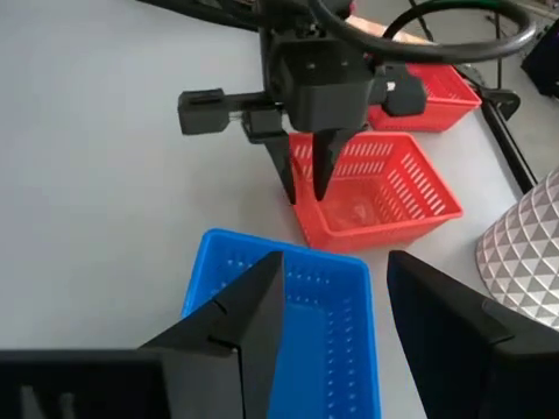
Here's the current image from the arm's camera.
Of pixel [198, 375] and pixel [479, 90], which lies nearer to the camera?
Pixel [198, 375].
Give me the depth of pixel [323, 288]. (Unit: m)
~0.27 m.
how far away is pixel [210, 165] from the camera in this shot
(Unit: m)
~0.37 m.
How far is pixel [124, 215] from me, looking through this camera? (Unit: m)
~0.31 m.
Where along the depth axis is pixel [236, 261], counting from the camera? (Unit: m)
~0.26 m.
